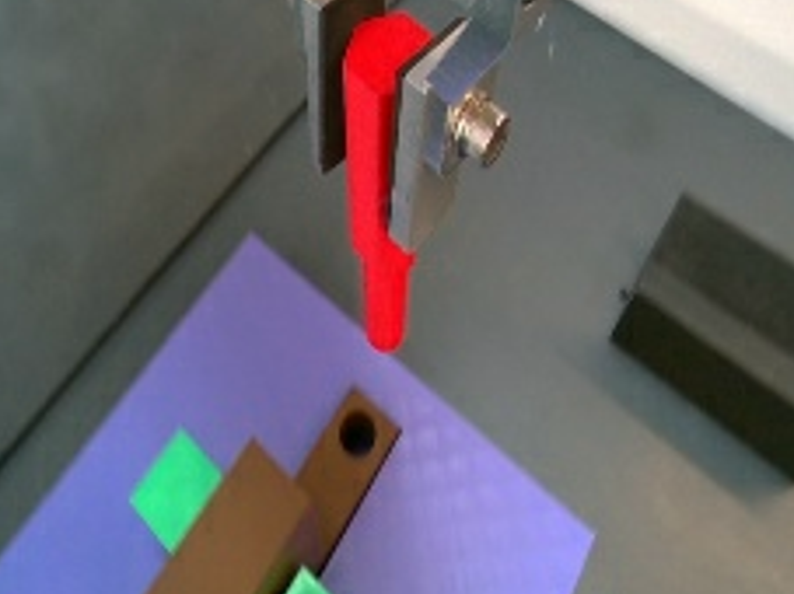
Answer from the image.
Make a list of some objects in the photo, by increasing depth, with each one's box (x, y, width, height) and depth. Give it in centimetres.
green block: [129, 430, 91, 122], 22.6 cm
brown wooden block: [297, 391, 102, 179], 27.4 cm

